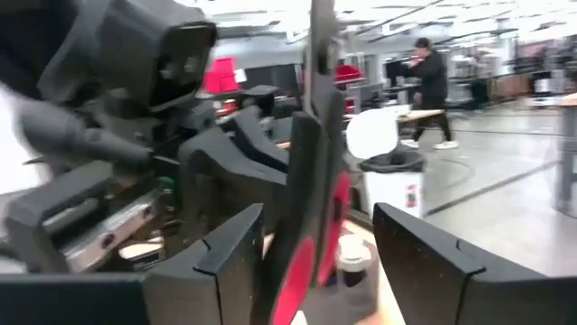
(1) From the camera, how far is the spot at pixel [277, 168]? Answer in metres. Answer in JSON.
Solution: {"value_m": 0.162}
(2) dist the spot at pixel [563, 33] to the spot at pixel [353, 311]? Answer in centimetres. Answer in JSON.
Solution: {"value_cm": 608.1}
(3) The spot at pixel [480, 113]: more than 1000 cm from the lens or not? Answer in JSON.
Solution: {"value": false}
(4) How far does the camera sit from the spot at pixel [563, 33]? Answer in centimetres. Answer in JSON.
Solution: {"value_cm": 436.6}
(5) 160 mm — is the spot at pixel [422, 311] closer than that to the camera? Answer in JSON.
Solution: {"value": true}
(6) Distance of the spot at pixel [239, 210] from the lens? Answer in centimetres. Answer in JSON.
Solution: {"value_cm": 15.1}
